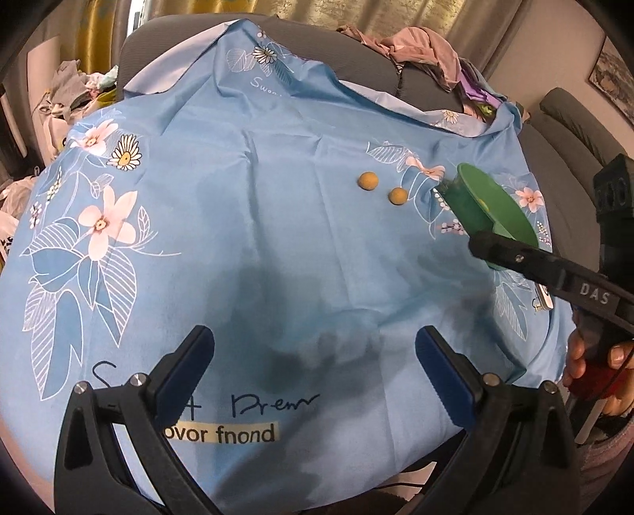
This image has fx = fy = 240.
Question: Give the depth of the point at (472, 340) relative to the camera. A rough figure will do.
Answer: Approximately 22 centimetres.

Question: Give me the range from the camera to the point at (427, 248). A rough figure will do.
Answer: Approximately 29 centimetres.

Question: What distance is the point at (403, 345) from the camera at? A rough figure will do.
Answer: Approximately 17 centimetres.

